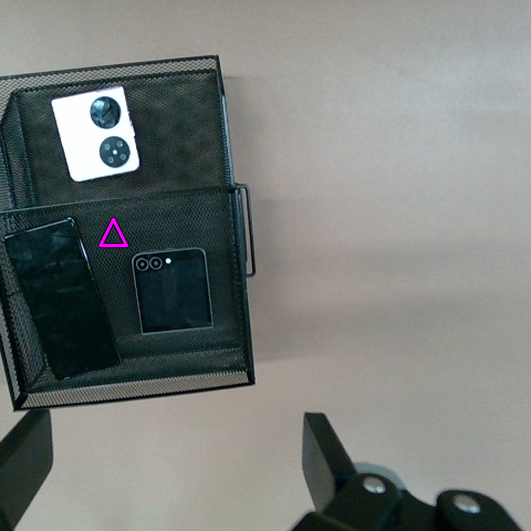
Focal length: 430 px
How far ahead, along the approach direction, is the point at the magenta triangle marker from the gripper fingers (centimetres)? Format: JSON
{"answer_cm": 27.5}
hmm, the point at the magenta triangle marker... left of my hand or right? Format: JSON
{"answer": "left"}
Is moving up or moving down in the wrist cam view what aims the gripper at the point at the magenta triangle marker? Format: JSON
{"answer": "up"}
